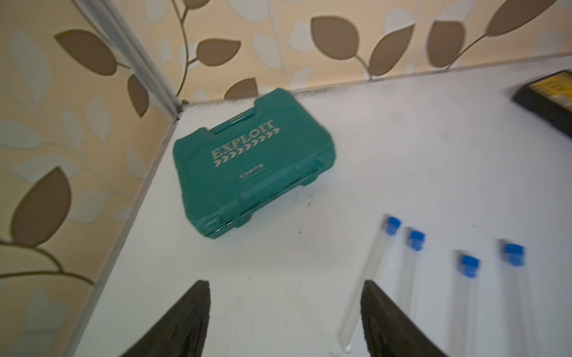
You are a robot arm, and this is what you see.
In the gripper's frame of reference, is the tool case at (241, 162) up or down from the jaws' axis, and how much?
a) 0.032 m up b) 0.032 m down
b) 0.032 m down
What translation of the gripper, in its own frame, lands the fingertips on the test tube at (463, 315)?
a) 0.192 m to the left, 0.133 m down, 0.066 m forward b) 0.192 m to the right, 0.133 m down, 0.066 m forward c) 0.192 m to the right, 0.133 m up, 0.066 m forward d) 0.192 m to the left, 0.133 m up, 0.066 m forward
b) 0.192 m to the right, 0.133 m down, 0.066 m forward
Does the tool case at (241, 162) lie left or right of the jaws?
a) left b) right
a) left
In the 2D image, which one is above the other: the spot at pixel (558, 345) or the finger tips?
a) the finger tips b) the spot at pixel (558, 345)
a) the finger tips
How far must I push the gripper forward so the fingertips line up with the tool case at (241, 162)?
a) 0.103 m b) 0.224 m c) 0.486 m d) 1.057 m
b) 0.224 m
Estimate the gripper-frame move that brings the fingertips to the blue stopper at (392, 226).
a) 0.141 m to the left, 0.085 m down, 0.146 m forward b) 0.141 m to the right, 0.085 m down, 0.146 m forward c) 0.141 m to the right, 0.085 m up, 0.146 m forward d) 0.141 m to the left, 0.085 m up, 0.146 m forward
b) 0.141 m to the right, 0.085 m down, 0.146 m forward
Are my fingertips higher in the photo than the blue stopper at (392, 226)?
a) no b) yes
a) no
